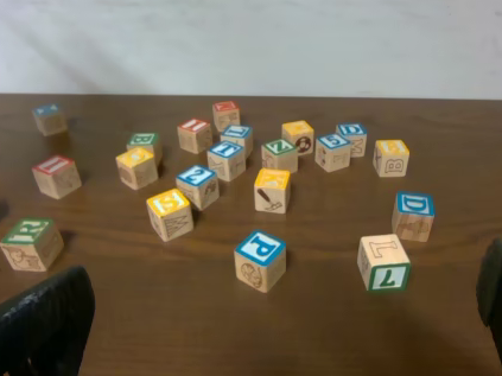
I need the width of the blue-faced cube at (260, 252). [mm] 42 mm.
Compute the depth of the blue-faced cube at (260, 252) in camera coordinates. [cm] 28.8 cm.
